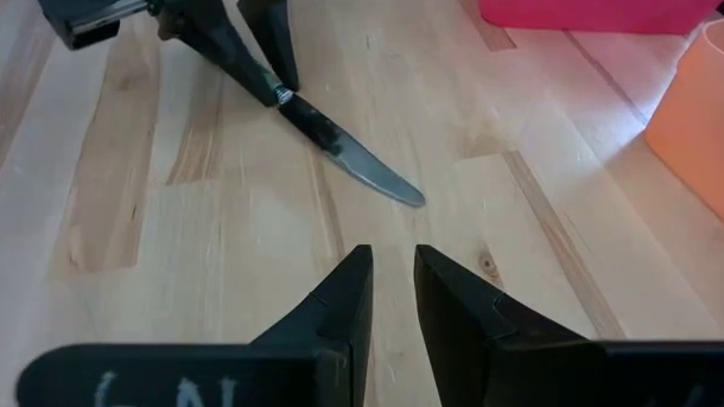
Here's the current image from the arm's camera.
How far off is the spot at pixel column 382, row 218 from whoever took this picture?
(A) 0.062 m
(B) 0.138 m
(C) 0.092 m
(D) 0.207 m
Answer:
(D) 0.207 m
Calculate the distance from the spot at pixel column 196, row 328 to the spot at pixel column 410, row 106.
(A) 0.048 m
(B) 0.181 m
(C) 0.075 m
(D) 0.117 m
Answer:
(B) 0.181 m
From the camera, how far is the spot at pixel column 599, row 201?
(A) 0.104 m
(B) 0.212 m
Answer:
(B) 0.212 m
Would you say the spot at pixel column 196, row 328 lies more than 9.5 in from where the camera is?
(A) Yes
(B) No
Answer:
(B) No
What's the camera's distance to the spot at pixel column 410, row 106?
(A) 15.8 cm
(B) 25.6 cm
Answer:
(B) 25.6 cm
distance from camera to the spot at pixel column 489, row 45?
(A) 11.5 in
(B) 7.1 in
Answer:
(A) 11.5 in
